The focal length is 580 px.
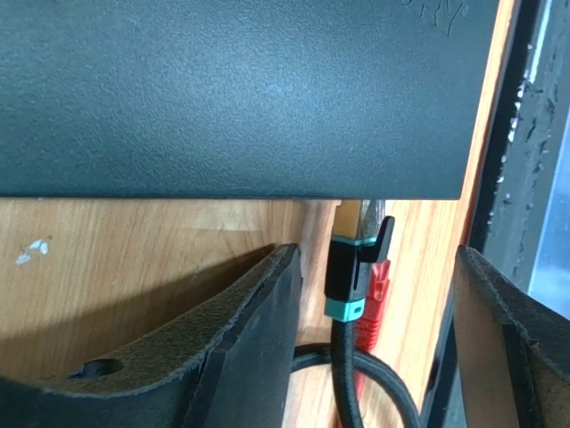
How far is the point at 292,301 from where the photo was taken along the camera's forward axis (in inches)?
5.25

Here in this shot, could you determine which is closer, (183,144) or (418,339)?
(183,144)

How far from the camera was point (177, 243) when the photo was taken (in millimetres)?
123

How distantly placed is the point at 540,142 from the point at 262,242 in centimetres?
25.9

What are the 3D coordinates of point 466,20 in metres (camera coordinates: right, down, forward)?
(0.050, -0.054, 0.153)

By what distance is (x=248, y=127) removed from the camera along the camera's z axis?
0.306ft

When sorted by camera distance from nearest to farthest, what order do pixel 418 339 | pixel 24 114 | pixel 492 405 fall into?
pixel 24 114 < pixel 492 405 < pixel 418 339

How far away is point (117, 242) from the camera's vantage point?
111 mm

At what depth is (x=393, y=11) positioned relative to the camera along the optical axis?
4.75 inches

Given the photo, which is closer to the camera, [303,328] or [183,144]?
[183,144]

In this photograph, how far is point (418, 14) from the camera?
0.427 ft

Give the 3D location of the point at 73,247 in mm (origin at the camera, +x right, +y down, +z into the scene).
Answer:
(-35, 5, 105)

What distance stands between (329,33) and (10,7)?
5.7 centimetres

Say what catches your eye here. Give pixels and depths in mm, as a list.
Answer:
- black plug [344, 272]: 151 mm

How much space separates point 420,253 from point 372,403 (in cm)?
6.1

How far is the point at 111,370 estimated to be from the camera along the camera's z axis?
0.077 metres

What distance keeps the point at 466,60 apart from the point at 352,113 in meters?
0.061

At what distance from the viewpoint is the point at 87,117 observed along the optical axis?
0.071 metres
